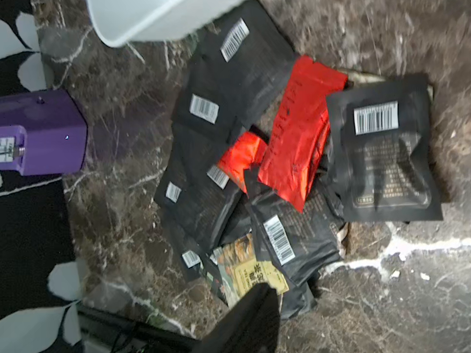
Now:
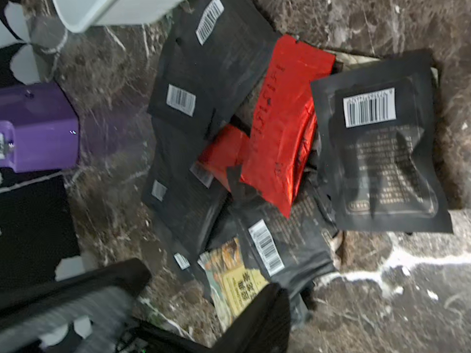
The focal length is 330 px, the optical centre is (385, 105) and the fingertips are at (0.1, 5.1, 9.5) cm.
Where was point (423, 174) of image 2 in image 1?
[420, 173]
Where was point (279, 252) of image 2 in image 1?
[290, 243]
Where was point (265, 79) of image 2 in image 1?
[284, 92]
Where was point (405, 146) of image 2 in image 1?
[405, 149]
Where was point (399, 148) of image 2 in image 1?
[400, 151]
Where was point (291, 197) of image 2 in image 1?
[304, 194]
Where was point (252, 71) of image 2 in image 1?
[272, 85]
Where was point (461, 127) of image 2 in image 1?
[450, 135]
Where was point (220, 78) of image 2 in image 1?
[242, 91]
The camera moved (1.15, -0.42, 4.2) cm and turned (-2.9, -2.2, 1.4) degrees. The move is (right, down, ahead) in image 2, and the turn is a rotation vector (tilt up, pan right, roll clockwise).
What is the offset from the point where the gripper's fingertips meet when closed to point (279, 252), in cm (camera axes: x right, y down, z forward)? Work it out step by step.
In image 1: (290, 243)
Lens distortion: small
Without the rotation = (290, 243) rotated by (2.9, 2.2, -1.4) degrees = (308, 225)
Parallax in x = 308 - 279 = 29 px
Pixels from centre = 308 - 385 = -77 px
Depth = (focal length · move right - pixels from centre · move ahead) / parallax = (330 · 1.15 - (-77) · 4.2) / 29 = (379.5 - (-323.4)) / 29 = 702.9 / 29 = 24.2 cm
Right of the camera ≈ -7.8 cm
Down from the camera ≈ 10.0 cm
From the fingertips = (right, down, depth) - fingertips = (-7.8, 10.0, 24.2) - (0.1, 5.1, 9.5) = (-7.9, 4.9, 14.7) cm
Between the fingers? no
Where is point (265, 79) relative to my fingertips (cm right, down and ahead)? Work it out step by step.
In image 1: (284, 92)
Lens distortion: small
Without the rotation = (284, 92) rotated by (2.9, 2.2, -1.4) degrees = (297, 78)
Parallax in x = 297 - 265 = 32 px
Pixels from centre = 297 - 385 = -88 px
Depth = (focal length · move right - pixels from centre · move ahead) / parallax = (330 · 1.15 - (-88) · 4.2) / 32 = (379.5 - (-369.6)) / 32 = 749.1 / 32 = 23.4 cm
Right of the camera = (x - centre x) · depth / focal length = (265 - 385) · 23.4 / 330 = -8.5 cm
Down from the camera = (y - centre y) · depth / focal length = (79 - 105) · 23.4 / 330 = -1.8 cm
From the fingertips = (right, down, depth) - fingertips = (-8.5, -1.8, 23.4) - (0.1, 5.1, 9.5) = (-8.6, -6.9, 13.9) cm
Between the fingers? no
